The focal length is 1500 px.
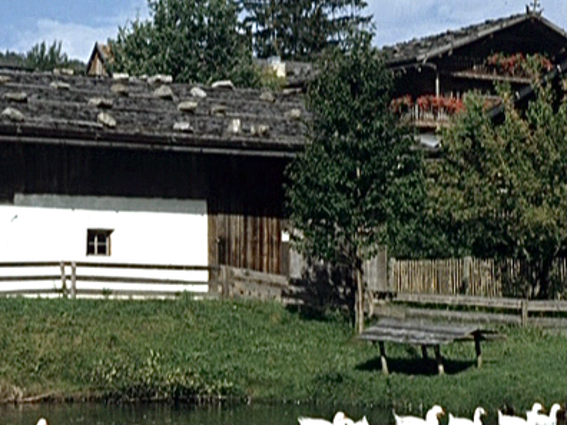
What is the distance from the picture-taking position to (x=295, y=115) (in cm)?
3945

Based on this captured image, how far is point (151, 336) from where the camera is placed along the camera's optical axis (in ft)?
98.4

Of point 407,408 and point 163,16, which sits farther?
point 163,16

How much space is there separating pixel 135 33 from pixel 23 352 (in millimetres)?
37172

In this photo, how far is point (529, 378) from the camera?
2581 cm

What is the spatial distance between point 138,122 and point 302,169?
585 centimetres

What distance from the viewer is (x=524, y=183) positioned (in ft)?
109

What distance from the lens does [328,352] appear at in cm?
2939

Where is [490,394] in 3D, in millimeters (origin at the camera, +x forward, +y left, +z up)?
(25167, -3477, -3057)

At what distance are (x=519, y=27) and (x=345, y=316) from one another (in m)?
27.3

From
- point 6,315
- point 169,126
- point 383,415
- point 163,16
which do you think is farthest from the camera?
point 163,16

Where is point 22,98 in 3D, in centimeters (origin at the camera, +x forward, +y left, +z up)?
(3590, 628, 276)

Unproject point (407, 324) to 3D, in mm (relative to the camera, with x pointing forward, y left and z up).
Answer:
(27285, -2258, -2036)

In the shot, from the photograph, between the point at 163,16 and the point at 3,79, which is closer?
the point at 3,79

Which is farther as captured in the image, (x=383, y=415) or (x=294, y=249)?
(x=294, y=249)

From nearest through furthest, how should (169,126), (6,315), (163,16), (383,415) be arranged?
(383,415), (6,315), (169,126), (163,16)

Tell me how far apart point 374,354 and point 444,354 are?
4.50ft

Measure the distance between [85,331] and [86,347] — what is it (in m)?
0.90

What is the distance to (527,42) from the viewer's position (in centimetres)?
5845

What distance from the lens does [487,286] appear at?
115 feet

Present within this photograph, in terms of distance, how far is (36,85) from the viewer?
124ft

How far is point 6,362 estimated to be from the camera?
27710mm

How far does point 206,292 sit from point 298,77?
25988mm
